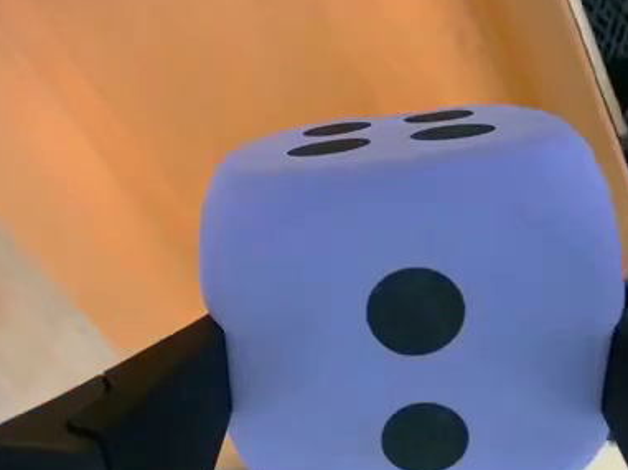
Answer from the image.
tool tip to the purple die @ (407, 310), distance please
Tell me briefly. From the fingertips, the distance to the purple die @ (407, 310) comes to 2.0 centimetres.
